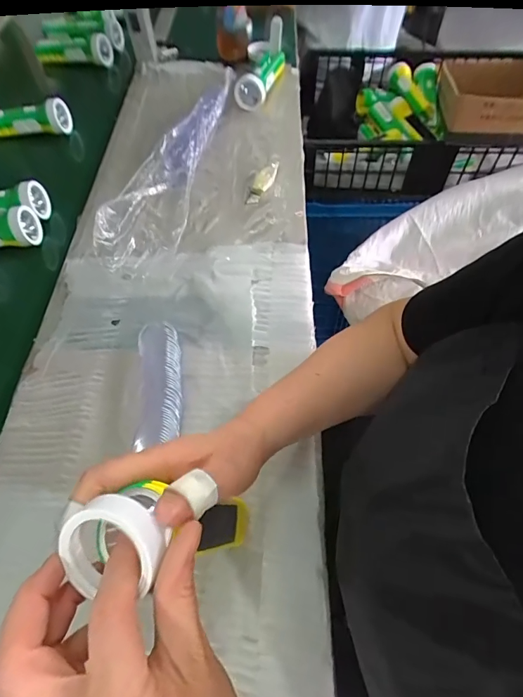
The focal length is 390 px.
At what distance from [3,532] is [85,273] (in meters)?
0.317

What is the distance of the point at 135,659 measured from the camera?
0.161 meters

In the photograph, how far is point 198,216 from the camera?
0.572m

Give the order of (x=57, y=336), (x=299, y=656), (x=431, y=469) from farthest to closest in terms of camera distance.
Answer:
(x=57, y=336) > (x=299, y=656) > (x=431, y=469)

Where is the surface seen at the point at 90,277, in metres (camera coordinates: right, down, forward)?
(-0.229, -0.096, 0.521)

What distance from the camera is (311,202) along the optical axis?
86.3 centimetres

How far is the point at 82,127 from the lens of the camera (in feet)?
3.139

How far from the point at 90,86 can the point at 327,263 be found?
0.678 m

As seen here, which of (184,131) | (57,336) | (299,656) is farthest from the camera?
(184,131)

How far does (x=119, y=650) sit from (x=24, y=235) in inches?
21.48

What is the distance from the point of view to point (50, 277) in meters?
0.596

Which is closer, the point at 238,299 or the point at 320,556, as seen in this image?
the point at 320,556

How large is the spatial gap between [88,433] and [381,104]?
992 mm

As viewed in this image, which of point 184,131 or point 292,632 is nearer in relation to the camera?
point 292,632

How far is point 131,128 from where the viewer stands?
2.214 feet

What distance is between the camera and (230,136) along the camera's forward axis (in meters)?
0.651

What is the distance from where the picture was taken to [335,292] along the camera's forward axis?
21.94 inches

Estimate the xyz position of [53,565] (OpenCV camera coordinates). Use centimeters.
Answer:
(-10.4, 10.9, 19.4)

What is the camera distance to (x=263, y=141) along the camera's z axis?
2.161ft

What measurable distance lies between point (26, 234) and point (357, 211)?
667 millimetres

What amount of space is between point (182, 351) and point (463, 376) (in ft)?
0.988

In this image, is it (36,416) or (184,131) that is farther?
(184,131)

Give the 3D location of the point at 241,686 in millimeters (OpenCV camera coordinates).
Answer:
(-15, 258, 297)
